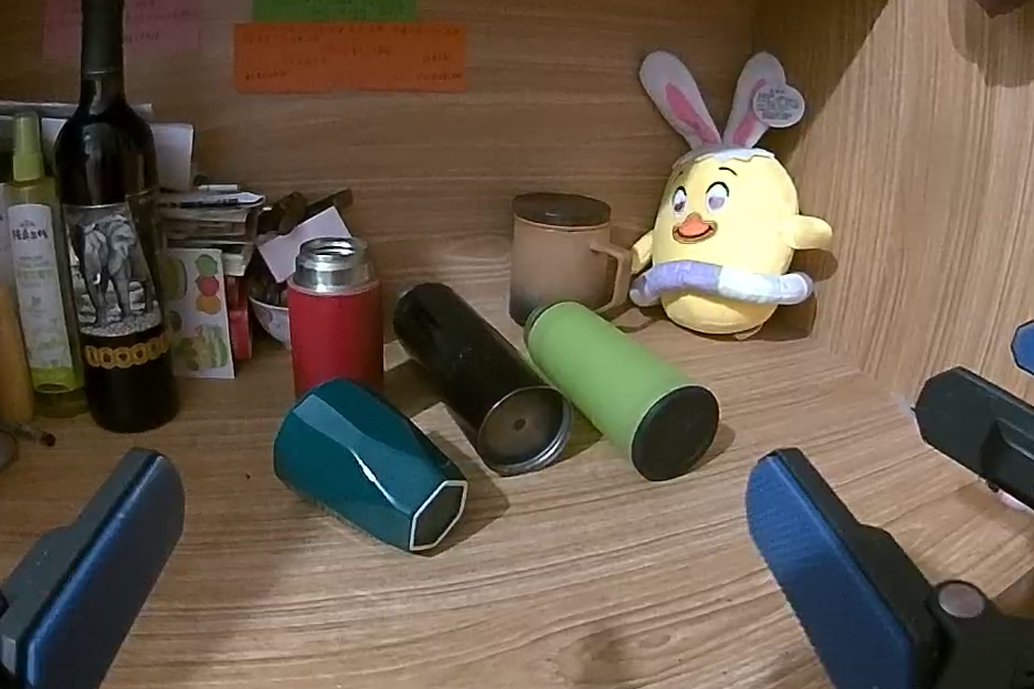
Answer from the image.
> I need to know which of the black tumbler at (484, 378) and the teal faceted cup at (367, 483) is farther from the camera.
The black tumbler
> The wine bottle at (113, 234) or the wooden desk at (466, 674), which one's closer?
The wooden desk
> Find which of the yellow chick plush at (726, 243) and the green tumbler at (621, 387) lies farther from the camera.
The yellow chick plush
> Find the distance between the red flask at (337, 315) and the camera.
~40.6cm
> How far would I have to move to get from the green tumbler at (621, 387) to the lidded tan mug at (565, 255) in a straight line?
~19.0cm
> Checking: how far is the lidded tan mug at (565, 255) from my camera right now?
~58.2cm
